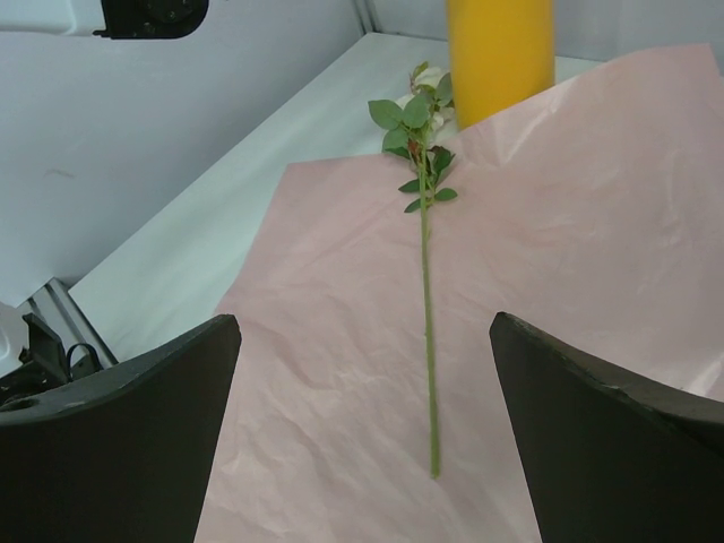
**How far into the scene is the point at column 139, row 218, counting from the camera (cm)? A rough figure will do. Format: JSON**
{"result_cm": 74}

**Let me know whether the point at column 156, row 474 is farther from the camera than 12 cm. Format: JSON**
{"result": false}

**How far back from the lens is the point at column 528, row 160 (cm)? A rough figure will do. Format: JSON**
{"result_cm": 50}

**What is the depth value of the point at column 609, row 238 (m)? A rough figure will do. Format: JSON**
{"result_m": 0.41}

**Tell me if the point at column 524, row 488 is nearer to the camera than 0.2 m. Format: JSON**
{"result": false}

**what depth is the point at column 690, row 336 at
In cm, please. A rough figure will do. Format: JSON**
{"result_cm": 34}

